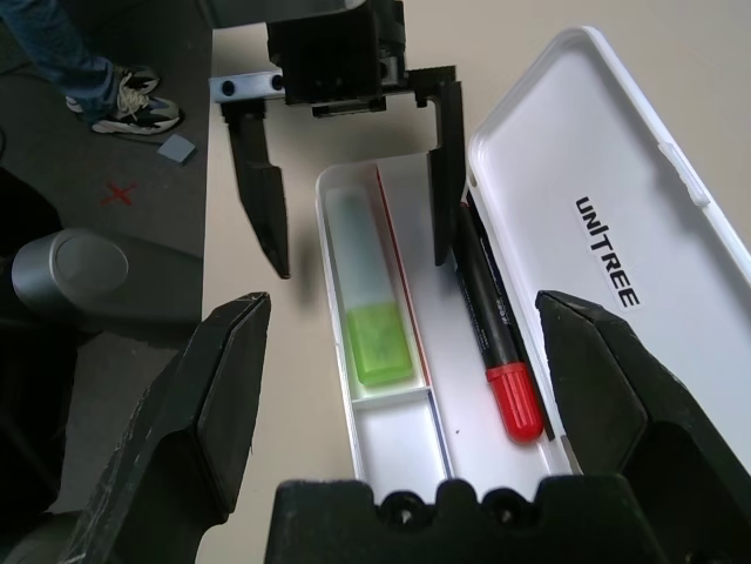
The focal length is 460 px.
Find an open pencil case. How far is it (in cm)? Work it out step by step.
Pixel: (617, 176)
Endpoints: (329, 295), (738, 237)
Apparent size = sqrt((738 - 329)**2 + (295 - 237)**2) = 413 px
Actual size ~ 16.9 cm
Distance from the camera = focal length * actual size / apparent size = 460 * 16.9 / 413 = 18.8 cm
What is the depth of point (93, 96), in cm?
113.5
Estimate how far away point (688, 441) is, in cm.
7.1
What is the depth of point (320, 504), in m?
0.06
